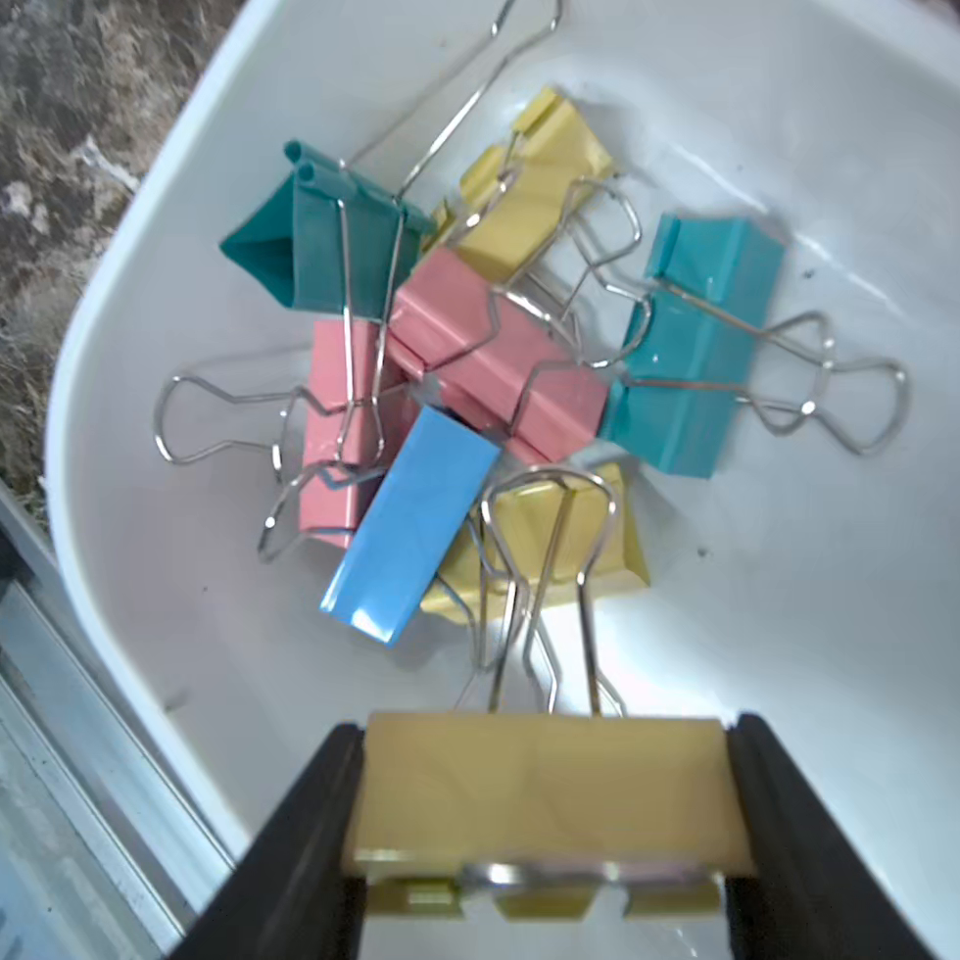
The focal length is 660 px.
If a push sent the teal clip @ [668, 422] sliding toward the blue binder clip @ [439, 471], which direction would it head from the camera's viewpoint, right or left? left
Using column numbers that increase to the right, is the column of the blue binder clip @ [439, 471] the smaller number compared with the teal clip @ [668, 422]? yes
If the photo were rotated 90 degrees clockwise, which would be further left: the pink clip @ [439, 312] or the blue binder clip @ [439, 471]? the blue binder clip
